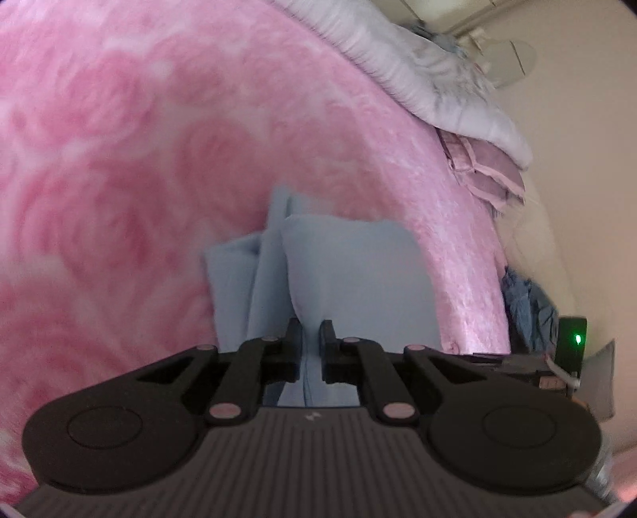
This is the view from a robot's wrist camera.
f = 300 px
Say which is nearer to the lens: the pink pillow at x=491, y=172 or the pink rose blanket at x=139, y=159. Answer: The pink rose blanket.
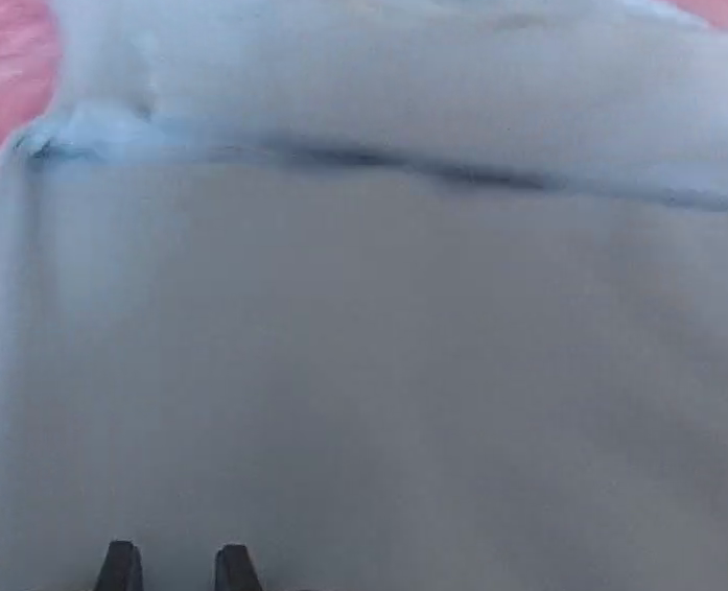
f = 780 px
Say which is nearer to the lens: the surface at x=521, y=167 or the surface at x=334, y=368. Answer: The surface at x=334, y=368.
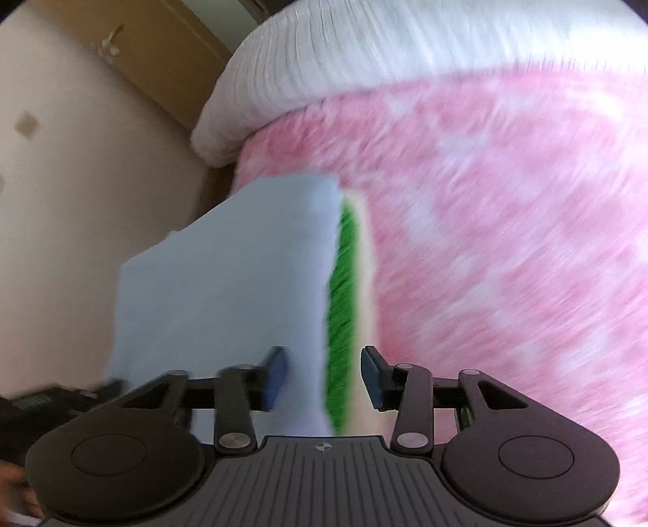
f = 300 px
Say which is nearer to the lens: the surface at x=300, y=61 or the pink fluffy blanket at x=506, y=227. Answer: The pink fluffy blanket at x=506, y=227.
